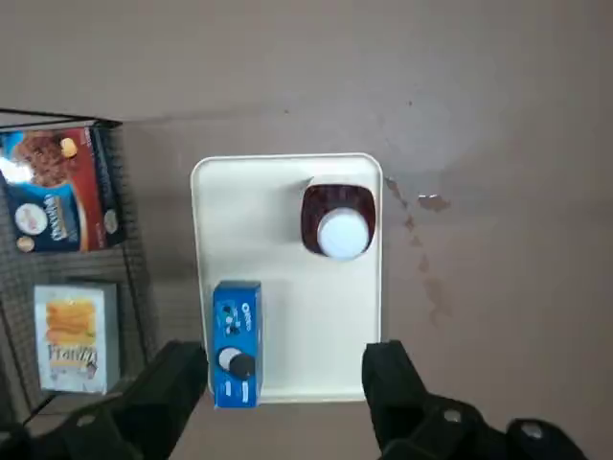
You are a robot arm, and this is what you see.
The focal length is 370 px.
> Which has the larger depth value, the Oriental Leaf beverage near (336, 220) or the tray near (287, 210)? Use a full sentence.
Comparing how far the Oriental Leaf beverage near (336, 220) and the tray near (287, 210) are from the camera, the farther is the tray.
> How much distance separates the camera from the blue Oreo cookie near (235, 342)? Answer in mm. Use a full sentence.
The camera sees the blue Oreo cookie near (235, 342) at a depth of 512 millimeters.
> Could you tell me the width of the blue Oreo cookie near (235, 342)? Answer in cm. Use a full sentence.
To grasp the blue Oreo cookie near (235, 342), the gripper must open about 6.5 centimeters.
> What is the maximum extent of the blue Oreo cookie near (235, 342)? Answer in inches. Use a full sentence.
The true length of the blue Oreo cookie near (235, 342), not its pixel size, is 7.1 inches.
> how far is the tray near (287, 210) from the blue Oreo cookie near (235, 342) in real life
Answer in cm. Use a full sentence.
Measured point to point, the blue Oreo cookie near (235, 342) and the tray near (287, 210) are 19.9 centimeters apart.
